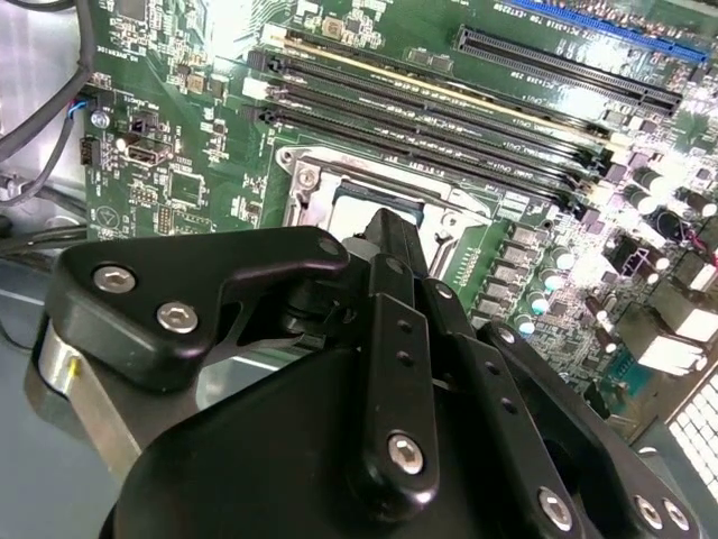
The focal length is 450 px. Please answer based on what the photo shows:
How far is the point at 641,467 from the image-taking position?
0.088 meters

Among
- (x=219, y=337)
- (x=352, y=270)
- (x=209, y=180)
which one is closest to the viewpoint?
(x=219, y=337)

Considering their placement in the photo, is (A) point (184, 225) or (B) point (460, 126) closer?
(B) point (460, 126)

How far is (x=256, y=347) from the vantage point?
10.4 centimetres

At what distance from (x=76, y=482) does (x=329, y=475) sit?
167mm

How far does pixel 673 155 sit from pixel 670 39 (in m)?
0.047

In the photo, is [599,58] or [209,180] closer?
[599,58]

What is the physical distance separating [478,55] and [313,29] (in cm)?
6.6

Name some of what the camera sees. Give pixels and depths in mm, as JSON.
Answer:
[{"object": "socket", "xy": [337, 186], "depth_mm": 202}]

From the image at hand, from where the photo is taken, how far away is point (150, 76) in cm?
19.3

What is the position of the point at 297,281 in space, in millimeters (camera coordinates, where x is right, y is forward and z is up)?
(-14, 103, -3)

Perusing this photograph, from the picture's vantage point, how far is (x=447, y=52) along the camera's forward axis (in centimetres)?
17.8

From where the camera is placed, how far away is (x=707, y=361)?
0.199m

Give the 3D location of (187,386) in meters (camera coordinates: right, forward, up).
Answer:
(-0.028, 0.074, -0.020)

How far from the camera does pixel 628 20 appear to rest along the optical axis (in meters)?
0.164

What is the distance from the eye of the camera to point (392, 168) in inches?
7.89

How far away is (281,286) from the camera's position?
0.336ft

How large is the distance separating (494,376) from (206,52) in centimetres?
17.4
